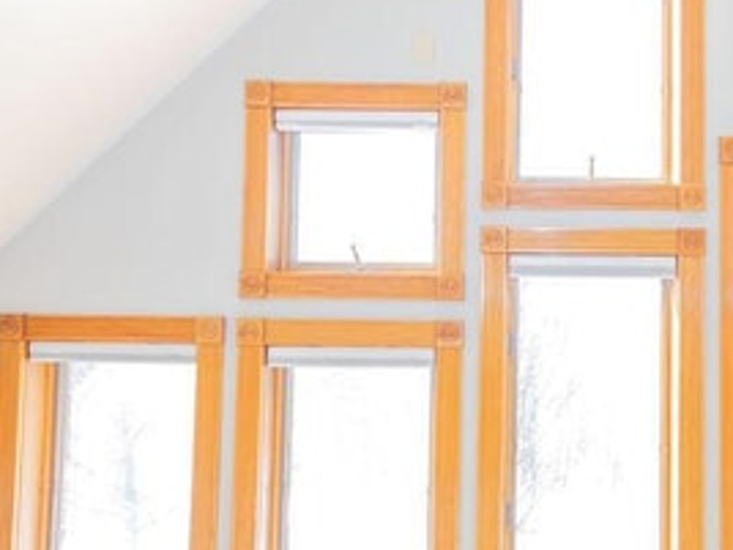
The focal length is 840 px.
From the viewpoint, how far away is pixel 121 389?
306 cm

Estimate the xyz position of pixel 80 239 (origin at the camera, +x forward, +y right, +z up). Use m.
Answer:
(2.98, -0.89, 0.11)

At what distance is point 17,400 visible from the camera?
3.00m

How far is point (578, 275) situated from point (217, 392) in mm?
1228

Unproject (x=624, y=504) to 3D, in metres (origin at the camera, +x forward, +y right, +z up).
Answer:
(2.68, 0.86, -0.77)

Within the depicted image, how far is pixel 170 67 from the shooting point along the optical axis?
2.87 m

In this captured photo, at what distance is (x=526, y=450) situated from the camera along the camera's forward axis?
2737 mm

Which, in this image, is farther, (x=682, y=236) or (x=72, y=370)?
(x=72, y=370)

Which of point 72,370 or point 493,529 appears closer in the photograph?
point 493,529

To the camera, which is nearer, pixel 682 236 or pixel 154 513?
pixel 682 236

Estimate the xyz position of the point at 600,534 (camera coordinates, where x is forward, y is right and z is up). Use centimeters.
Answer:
(269, 78, -87)

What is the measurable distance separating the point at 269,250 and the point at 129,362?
588mm

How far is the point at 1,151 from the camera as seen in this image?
2.66m

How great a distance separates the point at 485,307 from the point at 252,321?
0.75 meters

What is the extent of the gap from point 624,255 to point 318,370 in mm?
1100

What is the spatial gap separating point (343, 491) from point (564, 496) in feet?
2.45

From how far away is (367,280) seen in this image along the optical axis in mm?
2776

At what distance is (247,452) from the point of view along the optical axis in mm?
2833

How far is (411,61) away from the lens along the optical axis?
9.19ft

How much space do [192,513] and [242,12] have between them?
1621 millimetres

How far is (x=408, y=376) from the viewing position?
9.30 feet
